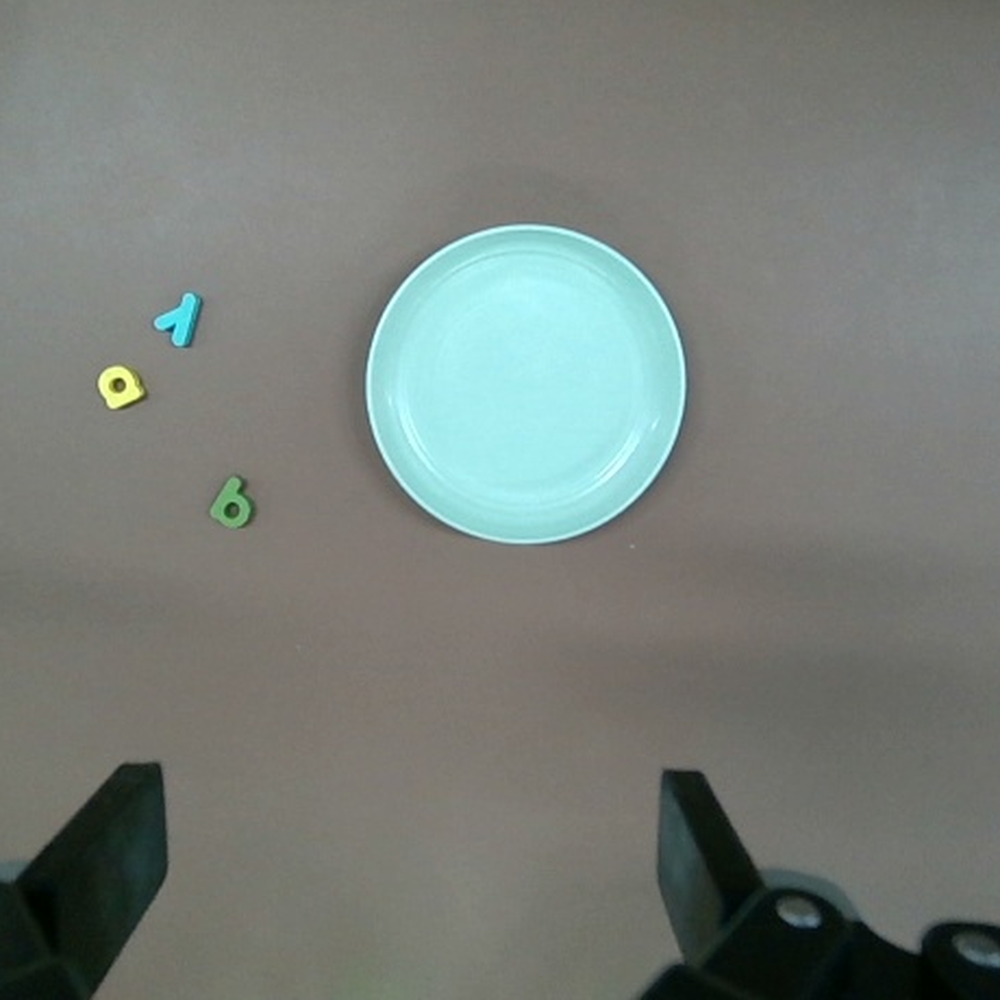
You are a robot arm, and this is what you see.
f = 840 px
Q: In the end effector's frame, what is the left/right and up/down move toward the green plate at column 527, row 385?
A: 4.8 cm right / 7.7 cm up.
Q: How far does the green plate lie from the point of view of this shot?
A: 54.3 cm.
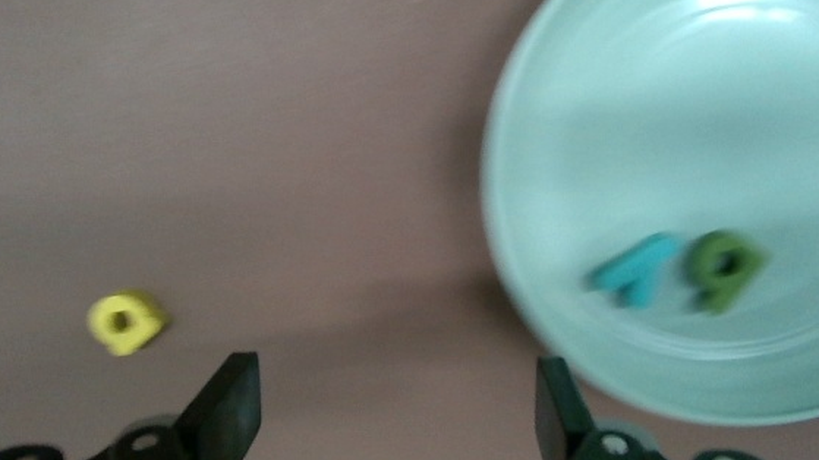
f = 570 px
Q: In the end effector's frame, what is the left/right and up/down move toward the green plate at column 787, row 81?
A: 14.4 cm right / 8.7 cm up.
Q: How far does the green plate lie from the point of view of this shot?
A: 21.4 cm.
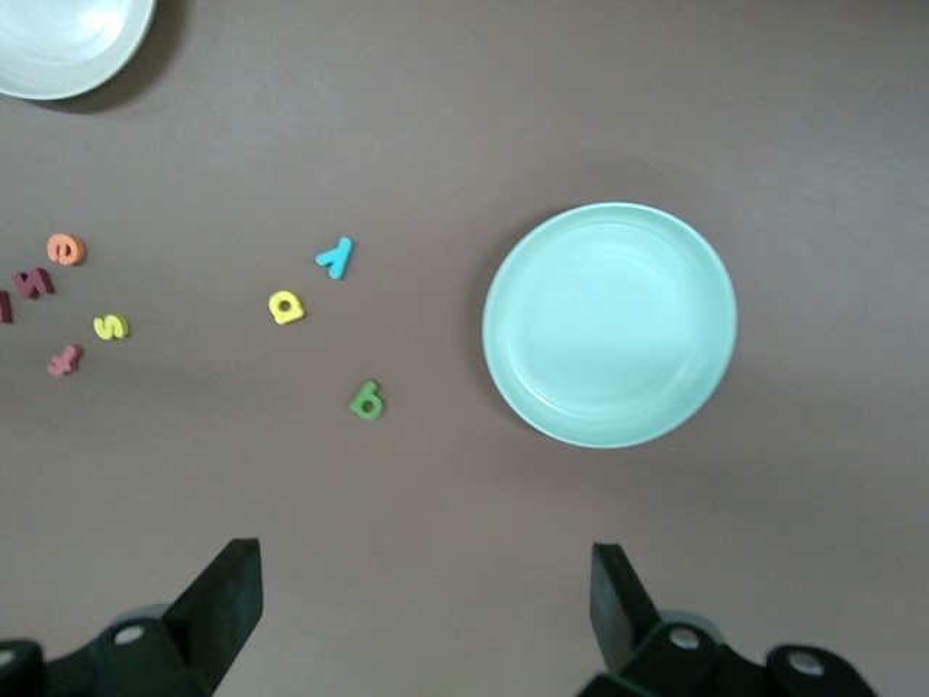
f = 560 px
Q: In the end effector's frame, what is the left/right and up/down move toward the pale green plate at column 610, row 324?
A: 13.1 cm right / 4.6 cm up.
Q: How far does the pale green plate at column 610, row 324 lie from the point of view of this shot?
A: 46.4 cm.
